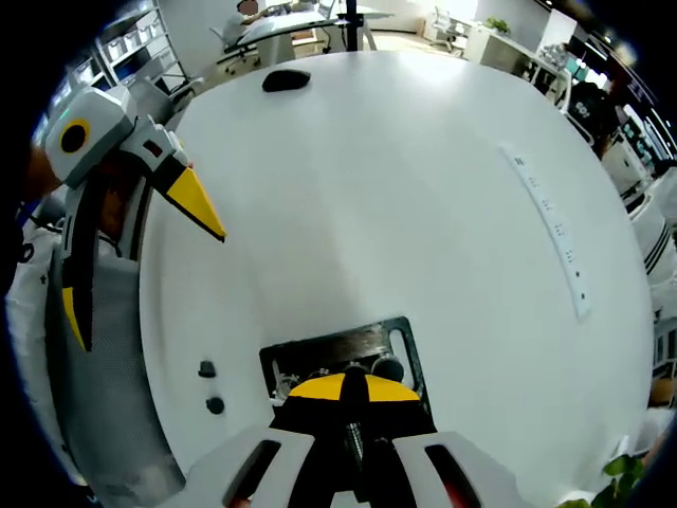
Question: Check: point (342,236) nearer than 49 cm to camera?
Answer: Yep.

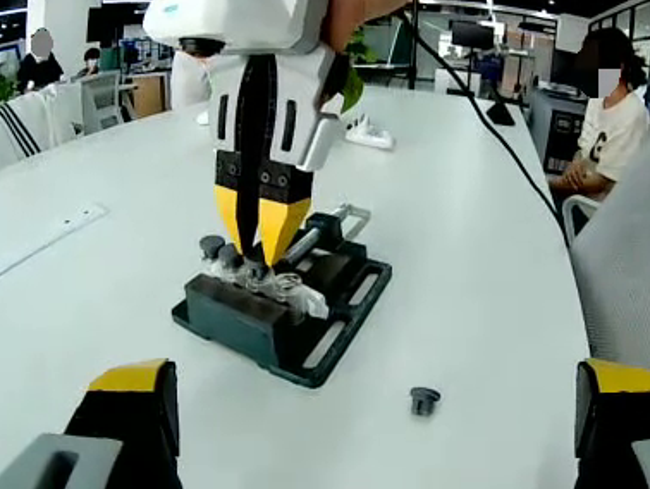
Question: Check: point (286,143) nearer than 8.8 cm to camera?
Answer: Nope.

